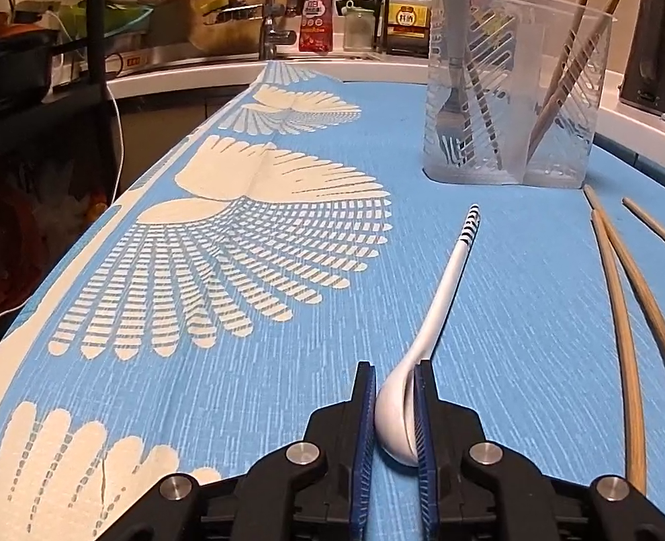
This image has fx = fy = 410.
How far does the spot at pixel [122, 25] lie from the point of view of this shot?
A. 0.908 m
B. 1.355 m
A
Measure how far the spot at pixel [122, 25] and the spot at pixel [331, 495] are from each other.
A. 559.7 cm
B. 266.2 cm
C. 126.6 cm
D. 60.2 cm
C
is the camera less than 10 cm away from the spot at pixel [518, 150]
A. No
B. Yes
A
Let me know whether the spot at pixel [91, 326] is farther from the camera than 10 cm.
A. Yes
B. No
A
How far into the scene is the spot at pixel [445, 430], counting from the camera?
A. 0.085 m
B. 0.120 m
A
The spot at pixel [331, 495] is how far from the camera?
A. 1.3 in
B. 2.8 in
B
